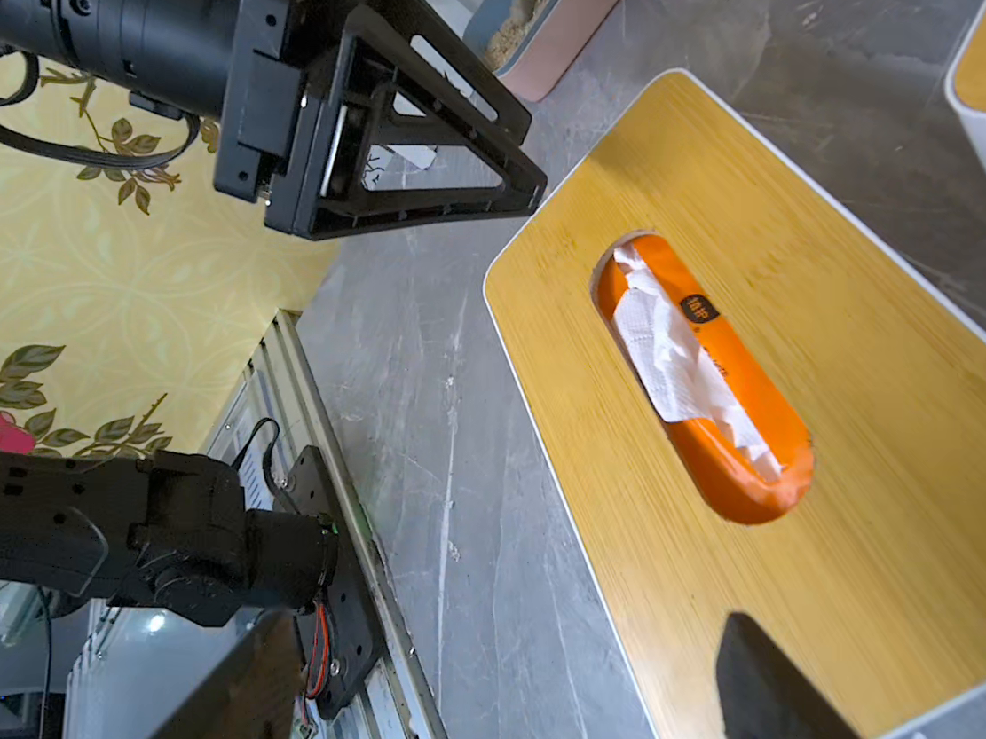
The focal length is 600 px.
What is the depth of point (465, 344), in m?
0.426
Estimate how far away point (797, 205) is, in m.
0.191
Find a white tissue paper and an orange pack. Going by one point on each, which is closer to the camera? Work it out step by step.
White tissue paper: at (682, 378), depth ~ 19.8 cm
Orange pack: at (746, 496), depth ~ 17.5 cm
Comparison: 17.5 < 19.8
Answer: orange pack
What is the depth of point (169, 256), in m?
0.613
